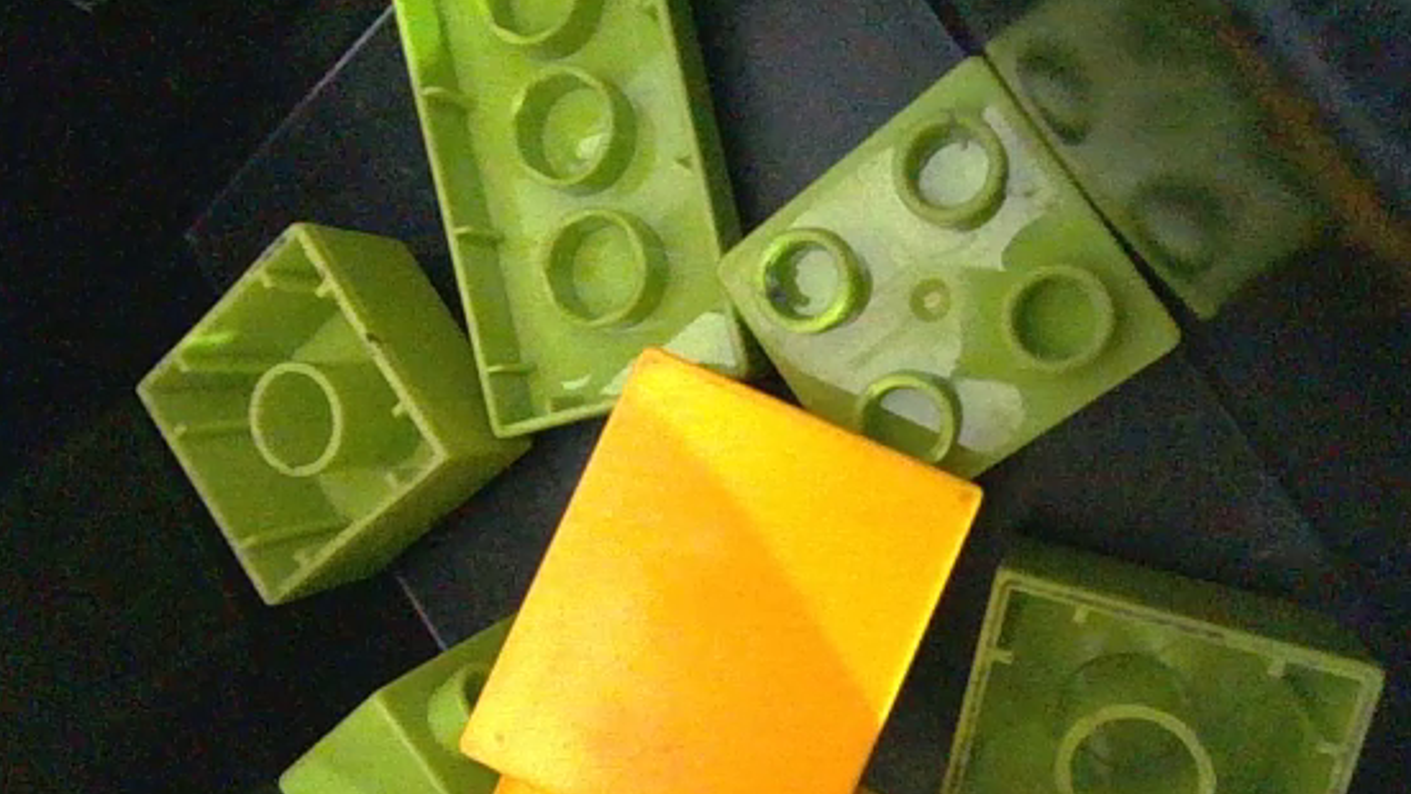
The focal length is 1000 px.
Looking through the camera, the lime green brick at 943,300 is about 9 cm away.
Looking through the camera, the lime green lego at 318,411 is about 12 cm away.
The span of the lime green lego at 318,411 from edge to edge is 4 cm.
